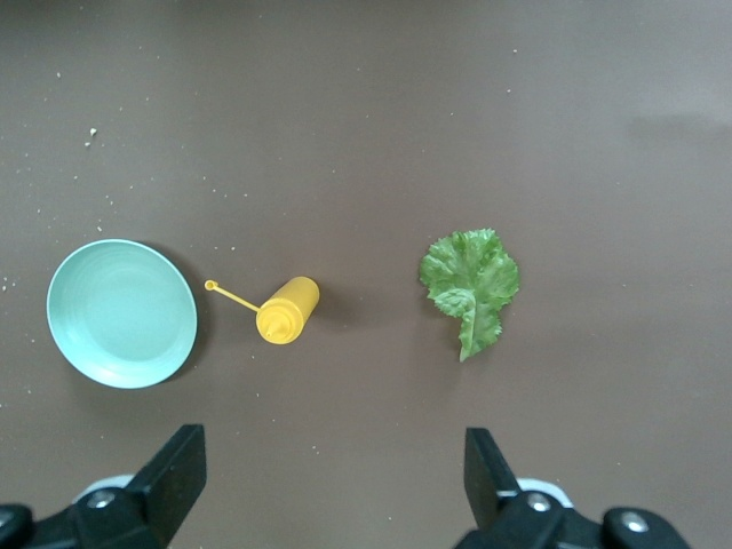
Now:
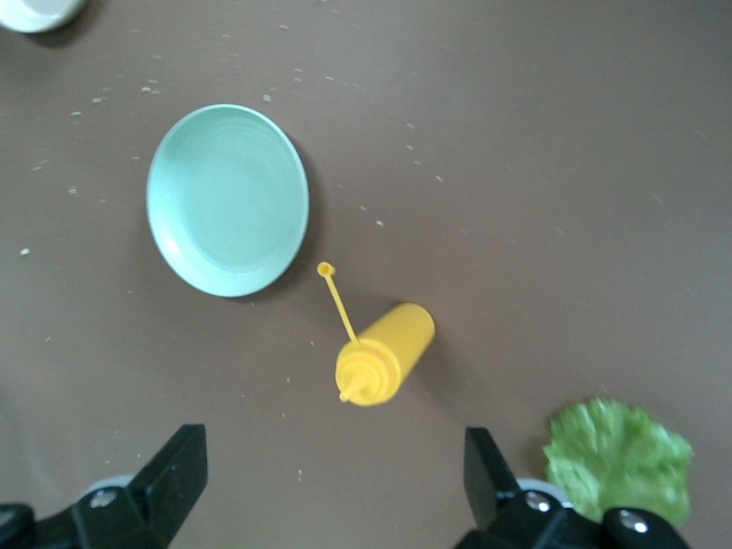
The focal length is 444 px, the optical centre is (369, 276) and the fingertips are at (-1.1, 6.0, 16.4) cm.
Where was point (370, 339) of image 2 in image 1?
[269, 300]
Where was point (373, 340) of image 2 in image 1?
[272, 299]
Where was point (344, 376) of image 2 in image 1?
[264, 328]
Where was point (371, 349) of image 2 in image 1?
[273, 304]
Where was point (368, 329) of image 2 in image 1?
[267, 302]
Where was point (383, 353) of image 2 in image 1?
[282, 303]
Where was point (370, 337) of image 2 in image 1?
[270, 299]
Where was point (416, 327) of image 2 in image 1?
[301, 286]
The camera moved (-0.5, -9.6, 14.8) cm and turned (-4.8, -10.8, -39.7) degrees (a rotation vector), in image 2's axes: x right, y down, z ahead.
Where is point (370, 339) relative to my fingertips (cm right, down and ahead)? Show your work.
Same point in image 1: (269, 300)
Lens distortion: small
Without the rotation = (269, 300) rotated by (4.8, 10.8, 39.7) degrees = (368, 225)
Shift in y = 225 - 339 = -114 px
Pixels from centre = 225 - 276 = -51 px
Depth = (focal length * move down - pixels from centre * move ahead) / shift = (444 * (-9.6) - (-51) * 14.8) / (-114) = (-4262.4 - (-754.8)) / (-114) = -3507.6 / (-114) = 30.8 cm
Right of the camera = (x - centre x) * depth / focal length = (370 - 369) * 30.8 / 444 = 0.1 cm
Down from the camera = (y - centre y) * depth / focal length = (339 - 276) * 30.8 / 444 = 4.4 cm
Offset = (right, down, depth) - fingertips = (0.1, 4.4, 30.8) - (-1.1, 6.0, 16.4) = (1.2, -1.6, 14.4) cm
If I closed now, would that point be between the fingertips? no
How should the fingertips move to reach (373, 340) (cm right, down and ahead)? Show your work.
Same point in image 1: (272, 299)
Lens distortion: small
Without the rotation = (272, 299) rotated by (4.8, 10.8, 39.7) degrees = (370, 226)
Shift in y = 226 - 340 = -114 px
Pixels from centre = 226 - 276 = -50 px
Depth = (focal length * move down - pixels from centre * move ahead) / shift = (444 * (-9.6) - (-50) * 14.8) / (-114) = (-4262.4 - (-740)) / (-114) = -3522.4 / (-114) = 30.9 cm
Right of the camera = (x - centre x) * depth / focal length = (373 - 369) * 30.9 / 444 = 0.3 cm
Down from the camera = (y - centre y) * depth / focal length = (340 - 276) * 30.9 / 444 = 4.5 cm
Offset = (right, down, depth) - fingertips = (0.3, 4.5, 30.9) - (-1.1, 6.0, 16.4) = (1.4, -1.5, 14.5) cm
If I closed now, would that point be between the fingertips? no
